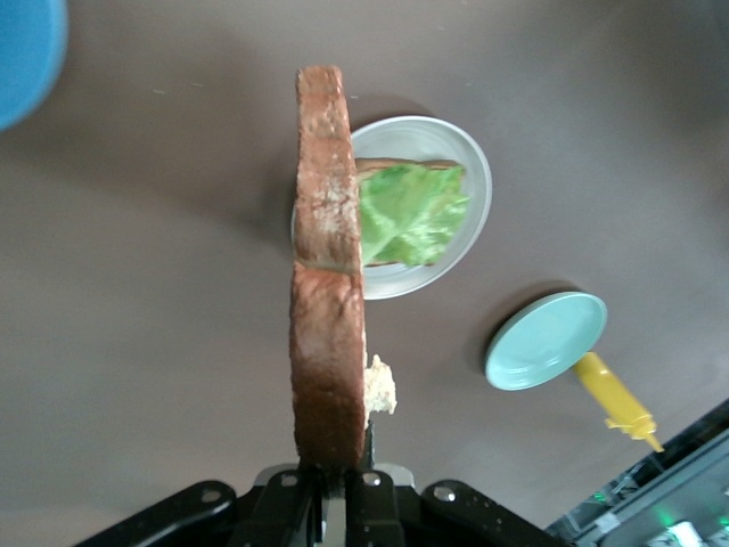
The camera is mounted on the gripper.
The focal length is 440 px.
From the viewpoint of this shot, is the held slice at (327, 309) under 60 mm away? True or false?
false
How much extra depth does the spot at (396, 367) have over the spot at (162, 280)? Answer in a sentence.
Along the optical axis, the spot at (396, 367) is offset behind the spot at (162, 280) by 200 mm.
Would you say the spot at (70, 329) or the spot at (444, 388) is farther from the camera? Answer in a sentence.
Of the spot at (70, 329) and the spot at (444, 388), the one sitting further away is the spot at (444, 388).
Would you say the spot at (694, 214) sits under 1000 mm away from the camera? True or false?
true
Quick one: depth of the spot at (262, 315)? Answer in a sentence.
From where the picture was taken, the spot at (262, 315) is about 475 mm away.
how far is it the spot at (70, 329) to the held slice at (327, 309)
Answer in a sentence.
The straight-line distance between the spot at (70, 329) and the held slice at (327, 309) is 412 mm.
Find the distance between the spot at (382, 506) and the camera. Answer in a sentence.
The range from the camera to the spot at (382, 506) is 102 mm.
